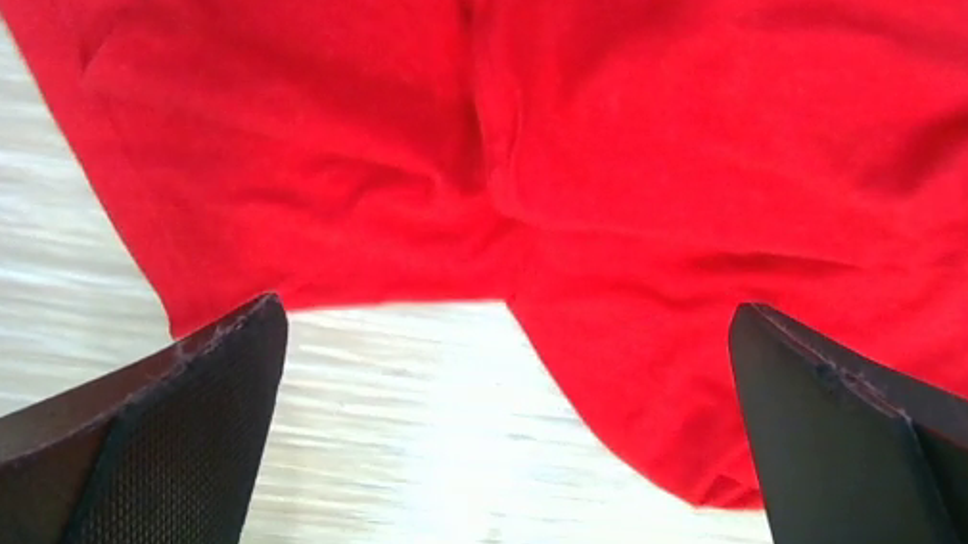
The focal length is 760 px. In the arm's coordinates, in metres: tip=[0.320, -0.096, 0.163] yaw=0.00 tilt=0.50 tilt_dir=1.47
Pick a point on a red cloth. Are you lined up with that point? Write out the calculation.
Red cloth: pixel (625, 50)
Going straight down, the gripper lands at: (495, 125)
Offset right in the picture ≈ 0.048 m
Offset up in the picture ≈ 0.029 m
Picture right, in the arm's axes = (cos(yaw), sin(yaw)) = (cos(0.00), sin(0.00)) = (1.000, 0.000)
Picture up, in the arm's axes = (-sin(yaw), cos(yaw)) = (0.000, 1.000)
Move = offset right * picture right + offset up * picture up = 0.048 * (1.000, 0.000) + 0.029 * (0.000, 1.000) = (0.048, 0.029) m
Goal = tip + move = (0.320, -0.096) + (0.048, 0.029) = (0.368, -0.067) m
Distance to move = sqrt(0.048^2 + 0.029^2) = 0.056 m
Lined up (within 0.02 m)? 0.056 >= 0.02, so no
